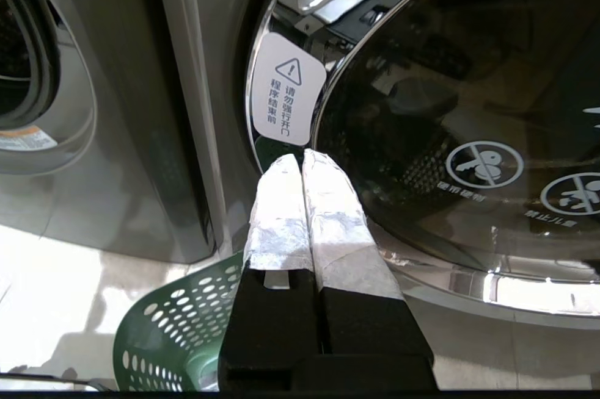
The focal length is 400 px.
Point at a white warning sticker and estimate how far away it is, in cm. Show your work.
Pixel: (289, 73)
Edges: (253, 80), (317, 97)
Size in the image = √((317 - 253)² + (97 - 80)²) = 66 px
Actual size ≈ 5.1 cm
Depth = focal length · actual size / size in the image = 400 · 5.1 / 66 = 30.9 cm
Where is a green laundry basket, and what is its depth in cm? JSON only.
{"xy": [175, 321], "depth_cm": 59.0}
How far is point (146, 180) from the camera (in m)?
0.557
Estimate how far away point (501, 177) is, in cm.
31.4
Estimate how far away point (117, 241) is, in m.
0.790
